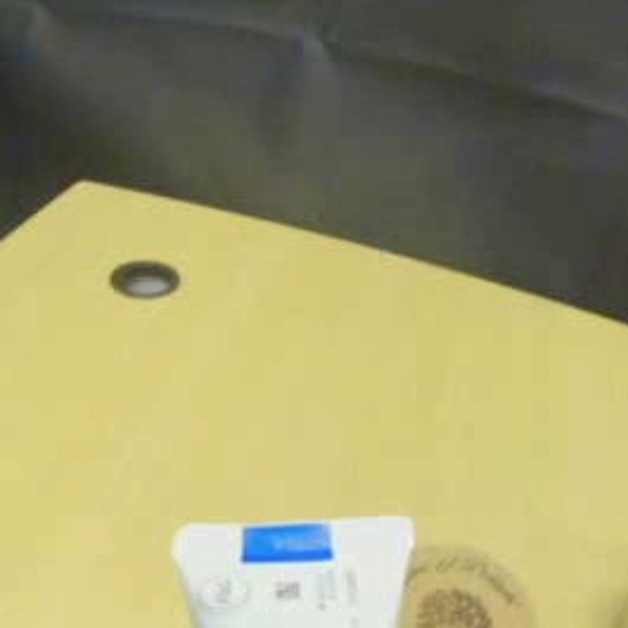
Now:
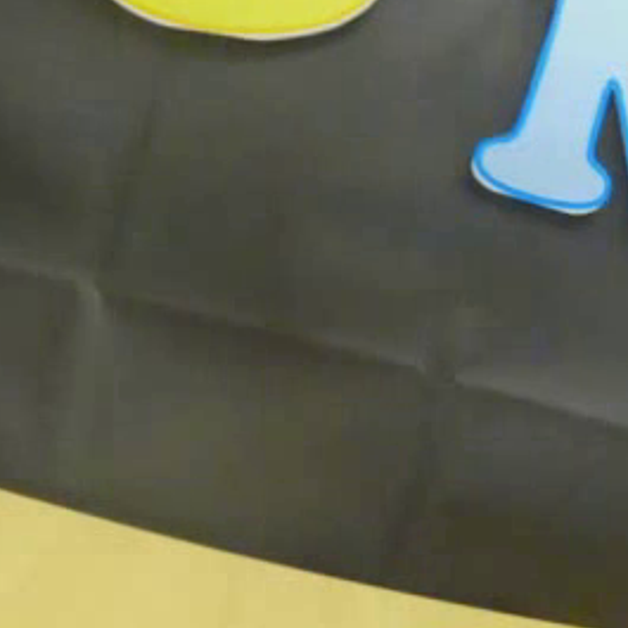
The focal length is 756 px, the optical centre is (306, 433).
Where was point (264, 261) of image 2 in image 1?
[478, 23]
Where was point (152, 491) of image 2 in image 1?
[375, 228]
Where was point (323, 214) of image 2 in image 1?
out of view
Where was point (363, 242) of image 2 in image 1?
[570, 10]
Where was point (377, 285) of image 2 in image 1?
[584, 48]
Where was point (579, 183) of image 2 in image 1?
out of view
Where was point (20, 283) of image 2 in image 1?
[247, 43]
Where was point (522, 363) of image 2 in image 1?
out of view
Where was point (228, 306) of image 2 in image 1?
[446, 62]
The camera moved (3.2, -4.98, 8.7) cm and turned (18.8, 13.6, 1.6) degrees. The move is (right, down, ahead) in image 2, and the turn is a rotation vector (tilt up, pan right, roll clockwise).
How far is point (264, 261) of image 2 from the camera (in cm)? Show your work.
Match in image 1: (478, 23)
Lens distortion: too large to triangulate
Depth ~ 70.3 cm
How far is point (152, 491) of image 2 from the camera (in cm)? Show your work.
Match in image 1: (375, 228)
Lens distortion: too large to triangulate
Depth ~ 77.1 cm
